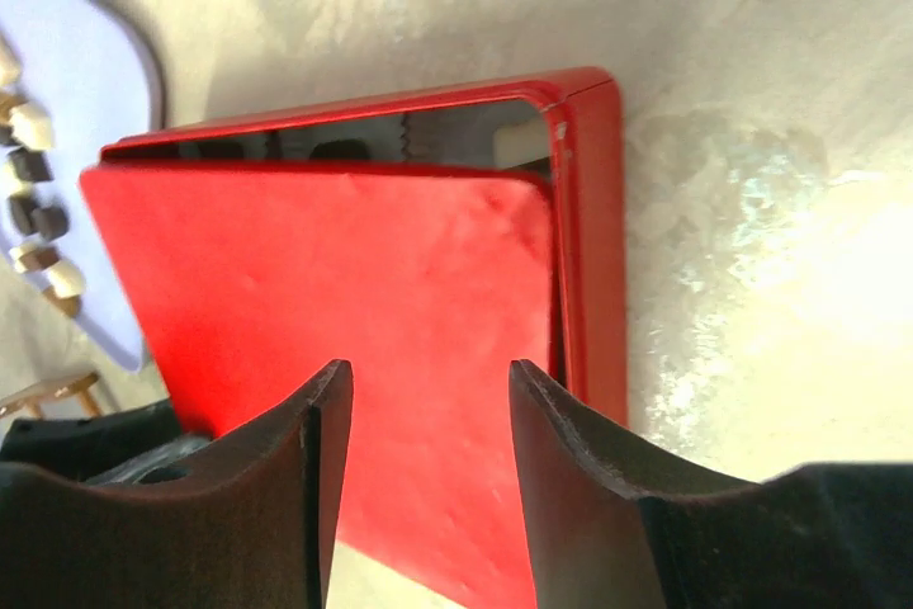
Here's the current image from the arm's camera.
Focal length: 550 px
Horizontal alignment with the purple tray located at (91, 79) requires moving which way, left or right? Going by the photo, left.
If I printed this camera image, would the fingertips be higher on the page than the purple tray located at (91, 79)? No.
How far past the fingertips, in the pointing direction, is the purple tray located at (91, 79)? Roughly 258 mm.
